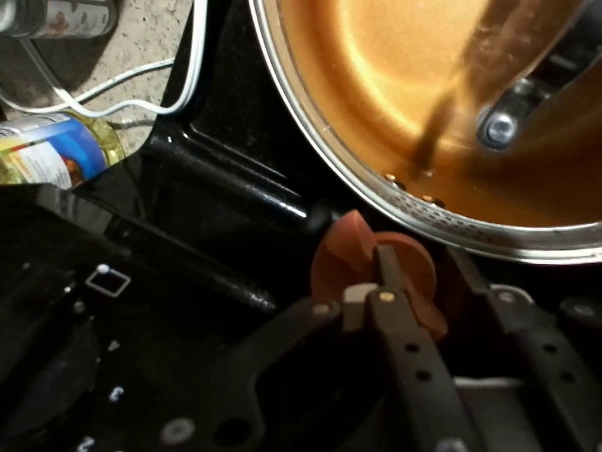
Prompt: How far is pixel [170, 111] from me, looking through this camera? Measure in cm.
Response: 30.3 centimeters

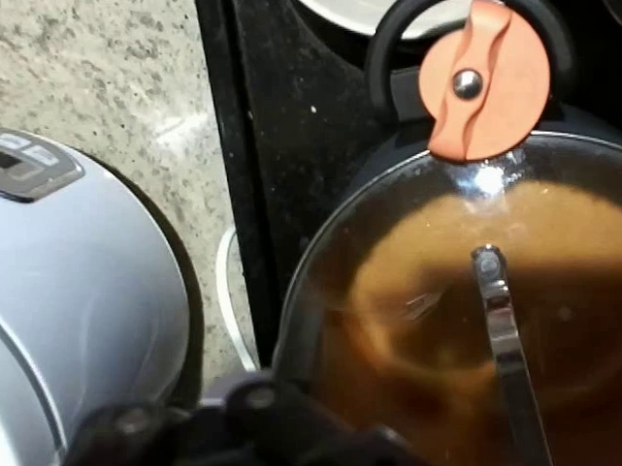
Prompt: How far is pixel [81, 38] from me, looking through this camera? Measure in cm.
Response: 51.7 centimeters

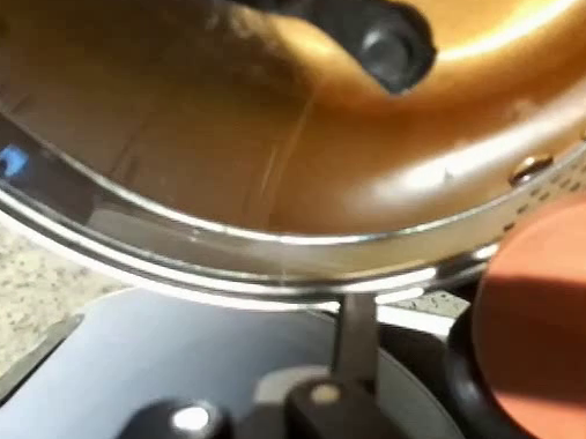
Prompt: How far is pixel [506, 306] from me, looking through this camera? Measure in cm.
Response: 15.2 centimeters

